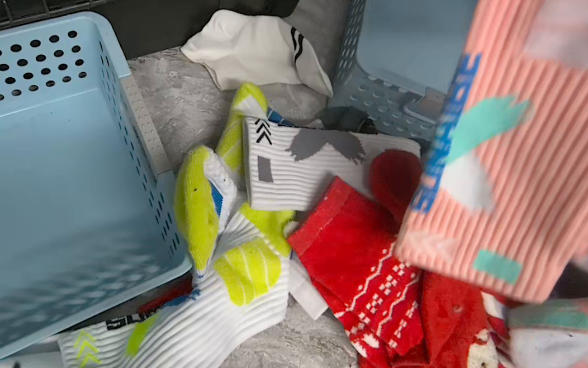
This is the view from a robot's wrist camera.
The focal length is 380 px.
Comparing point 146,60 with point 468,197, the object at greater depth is point 146,60.
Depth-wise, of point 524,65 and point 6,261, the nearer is point 524,65.
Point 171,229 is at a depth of 0.26 meters.
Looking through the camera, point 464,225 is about 0.25 meters away.
